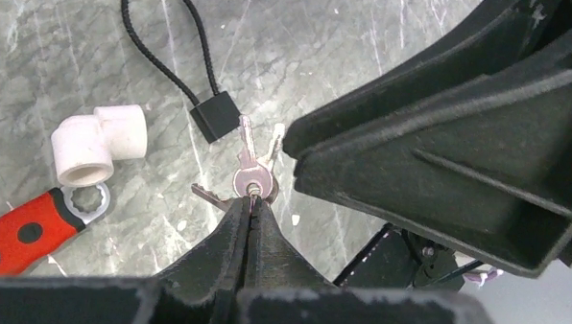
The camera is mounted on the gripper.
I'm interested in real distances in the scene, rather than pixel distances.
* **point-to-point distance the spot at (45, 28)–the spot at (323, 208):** 27.2cm
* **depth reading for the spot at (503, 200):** 13.4cm
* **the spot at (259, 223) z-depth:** 11.6cm
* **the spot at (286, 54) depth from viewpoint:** 38.9cm
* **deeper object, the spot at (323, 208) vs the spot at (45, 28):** the spot at (323, 208)
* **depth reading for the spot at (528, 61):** 11.6cm
